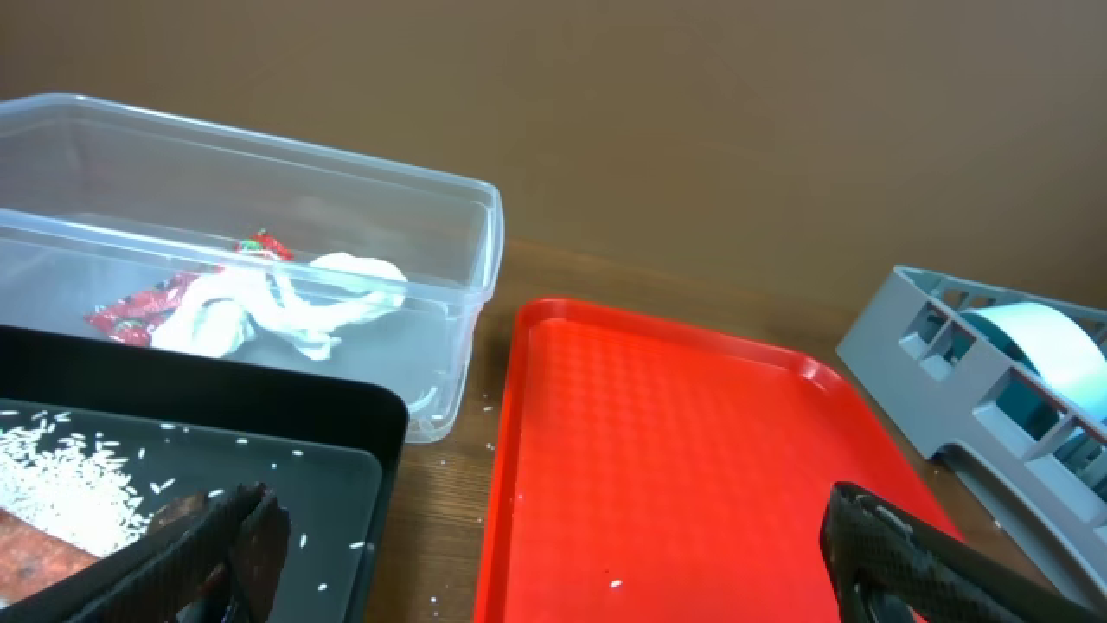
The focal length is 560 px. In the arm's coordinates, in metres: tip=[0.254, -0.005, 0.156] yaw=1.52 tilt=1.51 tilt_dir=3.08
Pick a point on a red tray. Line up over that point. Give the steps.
Red tray: pixel (673, 452)
Going straight down, the gripper lands: below the picture
Error right in the picture ≈ 0.124 m
Error up in the picture ≈ 0.214 m
Picture right, in the arm's axes = (cos(yaw), sin(yaw)) = (cos(1.52), sin(1.52)) = (0.051, 0.999)
Picture up, in the arm's axes = (-sin(yaw), cos(yaw)) = (-0.999, 0.051)
Move = error right × picture right + error up × picture up = 0.124 × (0.051, 0.999) + 0.214 × (-0.999, 0.051) = (-0.207, 0.135) m
Goal = tip + move = (0.254, -0.005) + (-0.207, 0.135) = (0.047, 0.130) m
Length of the move = √((-0.207)² + 0.135²) = 0.247 m
Lined up before moving (within 0.02 m)? 0.247 ≥ 0.02, so no
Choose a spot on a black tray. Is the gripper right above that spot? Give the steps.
Black tray: pixel (260, 416)
Going straight down, the gripper lands: below the picture
Error right in the picture ≈ -0.122 m
Error up in the picture ≈ 0.165 m
Picture right, in the arm's axes = (cos(yaw), sin(yaw)) = (cos(1.52), sin(1.52)) = (0.051, 0.999)
Picture up, in the arm's axes = (-sin(yaw), cos(yaw)) = (-0.999, 0.051)
Move = error right × picture right + error up × picture up = -0.122 × (0.051, 0.999) + 0.165 × (-0.999, 0.051) = (-0.171, -0.113) m
Goal = tip + move = (0.254, -0.005) + (-0.171, -0.113) = (0.083, -0.118) m
Length of the move = √((-0.171)² + (-0.113)²) = 0.205 m
Lined up (within 0.02 m)? 0.205 ≥ 0.02, so no
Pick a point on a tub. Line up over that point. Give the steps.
Tub: pixel (448, 260)
Going straight down, the gripper lands: below the picture
Error right in the picture ≈ -0.055 m
Error up in the picture ≈ 0.350 m
Picture right, in the arm's axes = (cos(yaw), sin(yaw)) = (cos(1.52), sin(1.52)) = (0.051, 0.999)
Picture up, in the arm's axes = (-sin(yaw), cos(yaw)) = (-0.999, 0.051)
Move = error right × picture right + error up × picture up = -0.055 × (0.051, 0.999) + 0.350 × (-0.999, 0.051) = (-0.352, -0.037) m
Goal = tip + move = (0.254, -0.005) + (-0.352, -0.037) = (-0.098, -0.042) m
Length of the move = √((-0.352)² + (-0.037)²) = 0.354 m
Lined up before moving (within 0.02 m)? 0.354 ≥ 0.02, so no
